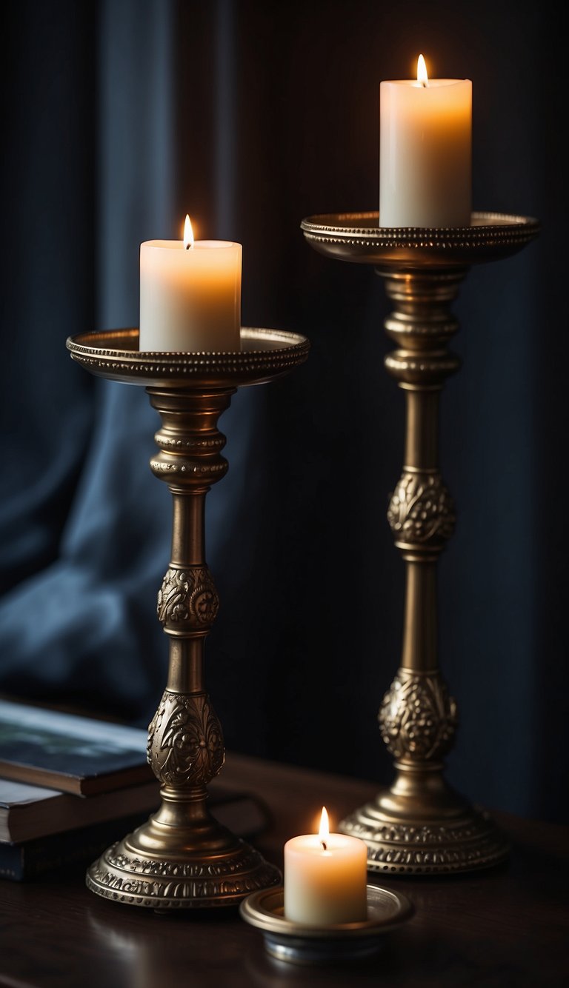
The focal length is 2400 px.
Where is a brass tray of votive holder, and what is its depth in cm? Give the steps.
Pixel: (324, 937)
Opposite edges: (245, 920), (411, 915)
Span in the image = √((411 − 245)² + (920 − 915)²) = 166 px
Actual span ≈ 10.3 cm
Depth = focal length × actual span ÷ span in the image = 2400 × 10.3 ÷ 166 = 148.9 cm
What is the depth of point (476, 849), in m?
1.67
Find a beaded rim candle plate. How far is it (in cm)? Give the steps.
Pixel: (185, 364)
Opposite edges: (72, 357), (305, 358)
Span in the image = √((305 − 72)² + (358 − 357)²) = 233 px
Actual span ≈ 14.5 cm
Depth = focal length × actual span ÷ span in the image = 2400 × 14.5 ÷ 233 = 149.4 cm
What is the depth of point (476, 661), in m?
2.03
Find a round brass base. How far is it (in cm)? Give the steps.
Pixel: (179, 873)
Opposite edges: (88, 873), (281, 875)
Span in the image = √((281 − 88)² + (875 − 873)²) = 193 px
Actual span ≈ 12.7 cm
Depth = focal length × actual span ÷ span in the image = 2400 × 12.7 ÷ 193 = 157.9 cm
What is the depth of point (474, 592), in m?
2.02
